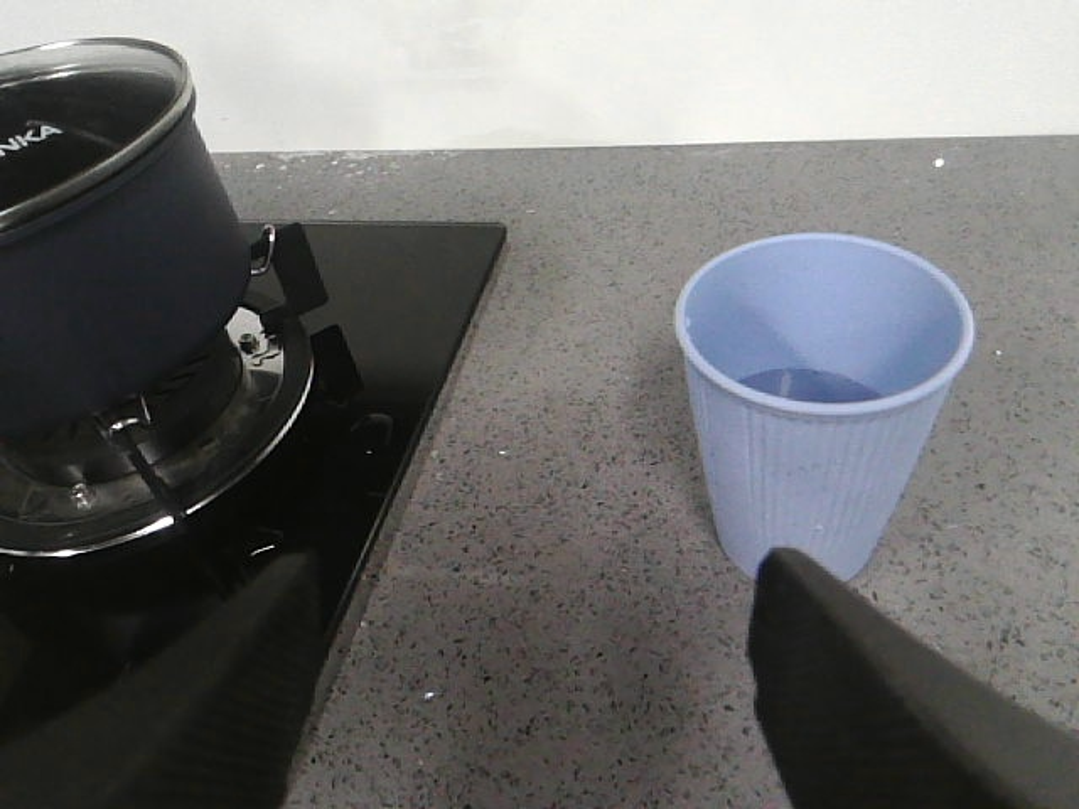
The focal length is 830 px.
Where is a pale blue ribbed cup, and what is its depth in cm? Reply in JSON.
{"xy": [826, 341], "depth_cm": 29.0}
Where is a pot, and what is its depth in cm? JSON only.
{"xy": [125, 262], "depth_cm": 29.6}
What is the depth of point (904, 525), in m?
0.31
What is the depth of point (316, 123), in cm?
57.4
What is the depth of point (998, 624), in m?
0.28
